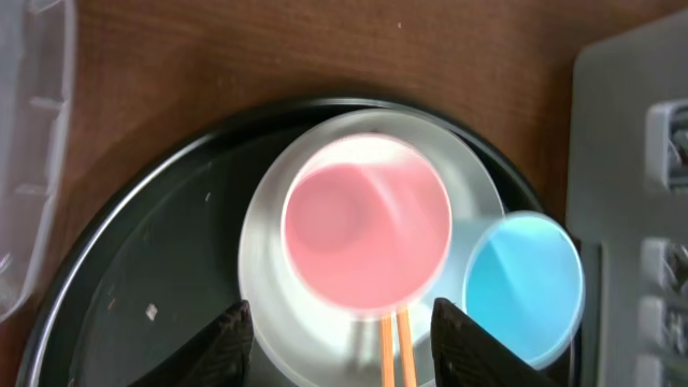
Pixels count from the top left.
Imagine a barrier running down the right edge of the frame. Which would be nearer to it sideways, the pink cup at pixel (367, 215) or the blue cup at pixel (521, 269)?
the blue cup

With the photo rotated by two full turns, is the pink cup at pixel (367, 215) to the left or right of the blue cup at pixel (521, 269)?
left

